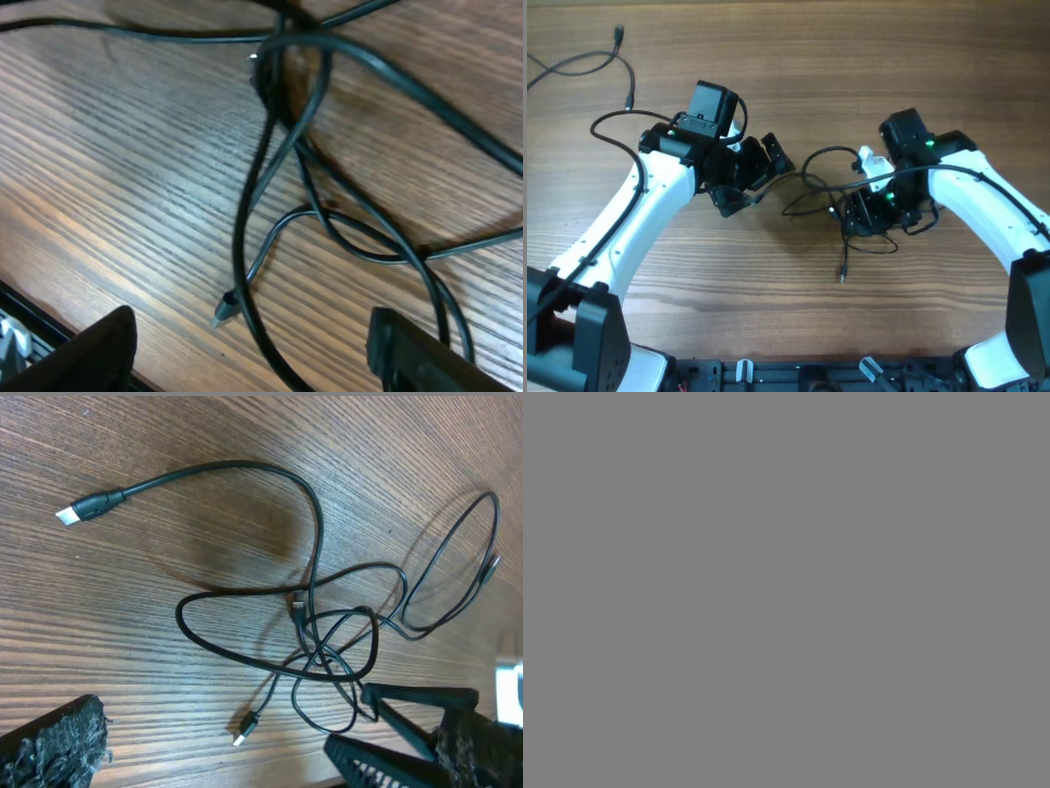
Is the knot near column 331, row 641 left or right of the robot hand?

right

what's the forward distance to the knot near column 331, row 641 from the fingertips along the tool axis
Measure in inches. Round it.

7 inches

